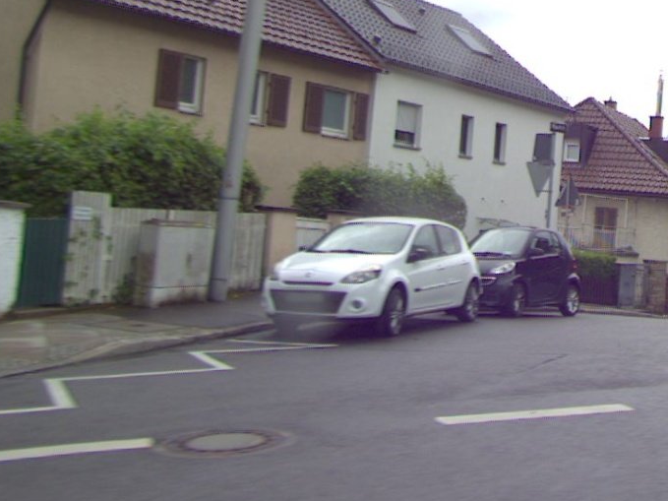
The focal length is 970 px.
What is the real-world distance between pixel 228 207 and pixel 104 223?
189cm

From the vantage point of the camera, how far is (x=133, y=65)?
1924 cm

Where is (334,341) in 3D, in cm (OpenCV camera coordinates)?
(4, 102, 1185)

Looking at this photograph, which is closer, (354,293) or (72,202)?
(354,293)

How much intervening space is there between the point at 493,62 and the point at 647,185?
29.9ft

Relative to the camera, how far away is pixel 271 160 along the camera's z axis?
21.6 metres

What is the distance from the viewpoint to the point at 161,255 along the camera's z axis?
1393 centimetres

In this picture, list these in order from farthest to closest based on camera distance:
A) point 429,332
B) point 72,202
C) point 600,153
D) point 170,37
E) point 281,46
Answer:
point 600,153
point 281,46
point 170,37
point 72,202
point 429,332

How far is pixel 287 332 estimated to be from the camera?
1244 centimetres

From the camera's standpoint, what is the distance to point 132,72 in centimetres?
1927

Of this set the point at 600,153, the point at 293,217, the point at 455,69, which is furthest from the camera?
the point at 600,153

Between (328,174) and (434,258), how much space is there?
18.6ft

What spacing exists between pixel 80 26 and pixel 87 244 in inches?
249

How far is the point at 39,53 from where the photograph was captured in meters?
18.0

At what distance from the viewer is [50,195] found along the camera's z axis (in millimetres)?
13346

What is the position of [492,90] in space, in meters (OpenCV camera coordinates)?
(4.30, -4.24, 26.45)

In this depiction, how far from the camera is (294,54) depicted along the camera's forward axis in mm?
21784

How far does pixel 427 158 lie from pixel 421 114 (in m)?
1.11

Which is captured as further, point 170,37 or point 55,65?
point 170,37

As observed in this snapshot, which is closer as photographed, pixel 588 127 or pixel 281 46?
pixel 281 46

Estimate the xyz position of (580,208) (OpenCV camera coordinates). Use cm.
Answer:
(916, -148, 3556)

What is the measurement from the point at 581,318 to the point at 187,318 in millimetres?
5686

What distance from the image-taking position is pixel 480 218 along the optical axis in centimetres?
2653
